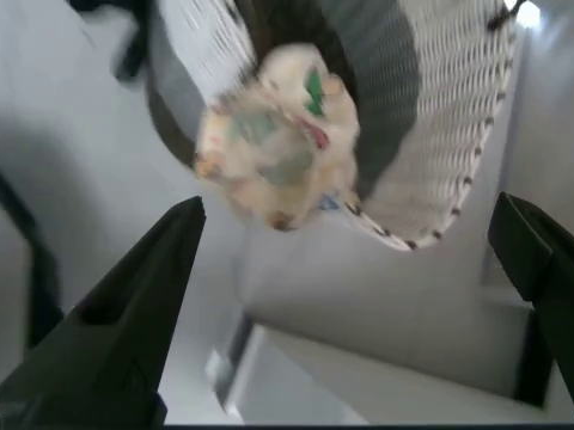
Could you estimate how far the spot at pixel (508, 301) is from the camera (millimeters)? Digits only.
Answer:
850
Which of these is closer to the viewer: the spot at pixel (470, 140) or the spot at pixel (187, 333)?
Answer:
spot at pixel (470, 140)
What is the distance between the camera and the spot at pixel (402, 341) (millimeters)? Digits only.
Answer:
868
Please compare the spot at pixel (499, 352) and the spot at pixel (341, 43) and say which is nearer to the camera.
Answer:
spot at pixel (341, 43)
what depth is the spot at pixel (60, 137) at
In millimeters, please. Digits only.
Answer:
655
